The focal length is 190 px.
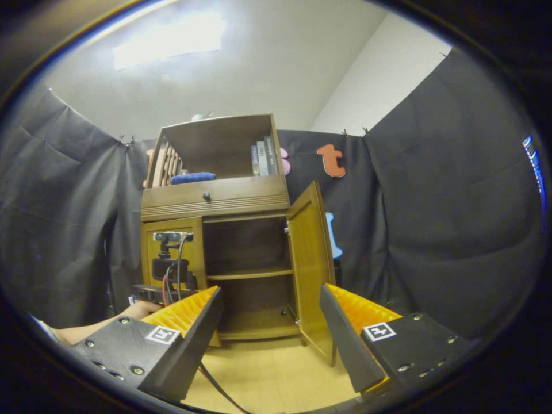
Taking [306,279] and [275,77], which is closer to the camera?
[306,279]

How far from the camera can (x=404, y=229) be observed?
937 millimetres

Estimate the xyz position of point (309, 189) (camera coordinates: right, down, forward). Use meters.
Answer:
(0.075, -0.044, 0.401)

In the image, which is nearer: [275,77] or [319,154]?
[319,154]

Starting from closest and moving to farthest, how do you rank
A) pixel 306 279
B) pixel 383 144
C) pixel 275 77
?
1. pixel 306 279
2. pixel 383 144
3. pixel 275 77

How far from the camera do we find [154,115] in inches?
76.32

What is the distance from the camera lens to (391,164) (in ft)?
3.58

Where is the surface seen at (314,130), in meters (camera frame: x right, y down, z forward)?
(0.644, -1.418, 2.747)

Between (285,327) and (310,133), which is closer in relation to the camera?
(285,327)

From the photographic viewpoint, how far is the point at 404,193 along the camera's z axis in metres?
0.97

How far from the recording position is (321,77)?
1894mm

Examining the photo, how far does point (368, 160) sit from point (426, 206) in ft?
2.13

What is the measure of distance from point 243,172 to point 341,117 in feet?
5.54

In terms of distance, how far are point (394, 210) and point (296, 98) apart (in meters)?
2.27

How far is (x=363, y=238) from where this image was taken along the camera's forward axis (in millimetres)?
1043

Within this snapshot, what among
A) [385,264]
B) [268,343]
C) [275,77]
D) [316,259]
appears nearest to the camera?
[316,259]

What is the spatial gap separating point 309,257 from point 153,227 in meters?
0.54

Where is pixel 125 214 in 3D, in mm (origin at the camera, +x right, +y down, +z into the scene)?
(-864, 44, 797)

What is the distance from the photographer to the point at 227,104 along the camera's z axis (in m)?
2.18

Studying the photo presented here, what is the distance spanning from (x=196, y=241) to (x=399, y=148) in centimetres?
135.7

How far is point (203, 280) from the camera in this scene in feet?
1.50

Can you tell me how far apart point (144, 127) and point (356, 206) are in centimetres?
308.2

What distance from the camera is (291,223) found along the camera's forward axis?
1.937 ft
